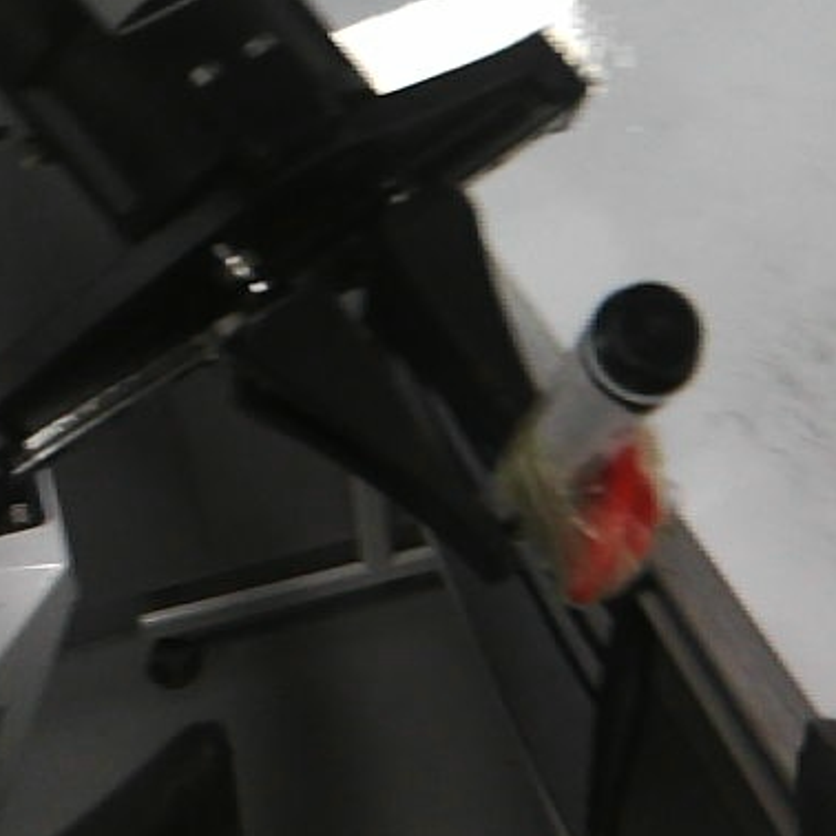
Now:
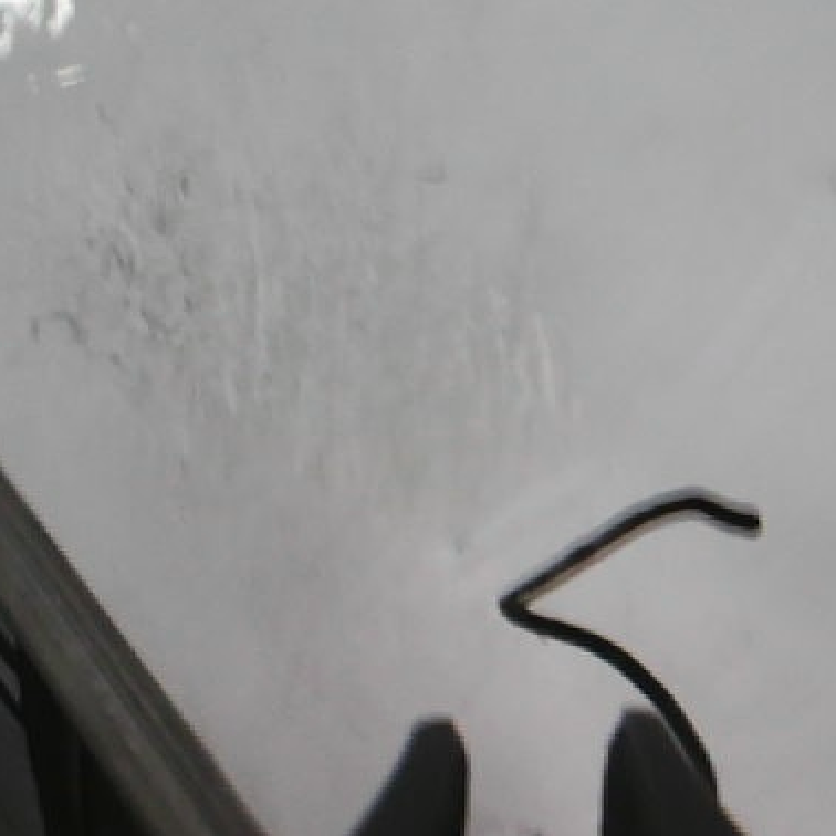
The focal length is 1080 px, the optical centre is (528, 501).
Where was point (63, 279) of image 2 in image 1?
[739, 391]
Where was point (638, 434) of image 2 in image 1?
out of view
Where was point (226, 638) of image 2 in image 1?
out of view
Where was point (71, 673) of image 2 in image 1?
[737, 678]
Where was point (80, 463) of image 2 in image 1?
[747, 527]
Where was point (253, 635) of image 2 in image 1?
out of view
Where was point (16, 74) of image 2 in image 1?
[709, 235]
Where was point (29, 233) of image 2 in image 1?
[713, 354]
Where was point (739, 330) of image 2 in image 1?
out of view
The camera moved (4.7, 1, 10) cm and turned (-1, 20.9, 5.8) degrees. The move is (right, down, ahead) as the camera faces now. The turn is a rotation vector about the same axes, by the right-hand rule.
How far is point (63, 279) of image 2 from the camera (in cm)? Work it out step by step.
Same point in image 1: (739, 391)
Lens distortion: small
With the camera's turn undone = (739, 391) rotated by (1, -20.9, -5.8) degrees = (328, 371)
Disparity in x = 328 - 63 = 265 px
Pixels from centre = 328 - 528 = -200 px
Depth = (focal length * move right - pixels from centre * move ahead) / disparity = (1080 * 4.7 - (-200) * 10) / 265 = (5076 - (-2000)) / 265 = 7076 / 265 = 26.7 cm
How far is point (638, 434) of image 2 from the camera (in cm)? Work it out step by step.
Same point in image 1: out of view, so can't triangulate
Depth: about 20.1 cm
